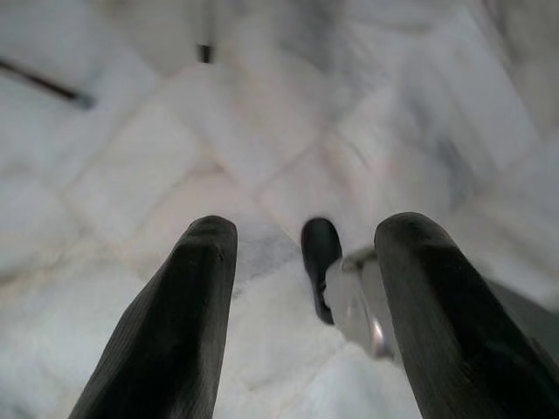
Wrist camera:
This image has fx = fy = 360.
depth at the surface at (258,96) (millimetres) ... 662
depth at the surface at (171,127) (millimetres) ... 653
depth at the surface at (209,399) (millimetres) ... 69
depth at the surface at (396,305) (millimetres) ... 93
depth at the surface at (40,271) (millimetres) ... 626
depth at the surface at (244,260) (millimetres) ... 643
